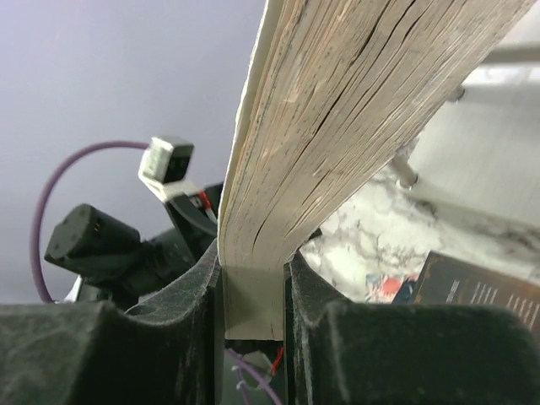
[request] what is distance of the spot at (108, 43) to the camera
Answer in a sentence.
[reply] In this image, the depth of the spot at (108, 43) is roughly 0.548 m.
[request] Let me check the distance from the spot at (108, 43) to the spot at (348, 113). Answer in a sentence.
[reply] From the spot at (108, 43) to the spot at (348, 113) it is 0.608 m.
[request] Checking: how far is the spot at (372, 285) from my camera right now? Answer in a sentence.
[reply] The spot at (372, 285) sits 0.518 m from the camera.
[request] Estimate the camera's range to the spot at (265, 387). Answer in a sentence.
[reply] The spot at (265, 387) appears at a camera distance of 0.568 m.
